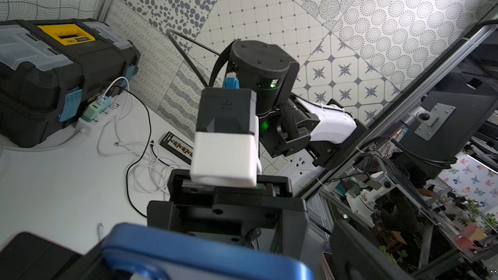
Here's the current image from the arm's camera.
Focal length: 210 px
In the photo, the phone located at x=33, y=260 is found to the left of the gripper.
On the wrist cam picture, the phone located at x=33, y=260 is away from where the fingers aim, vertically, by 26.4 centimetres down.
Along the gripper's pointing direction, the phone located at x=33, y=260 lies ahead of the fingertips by 14.2 centimetres.
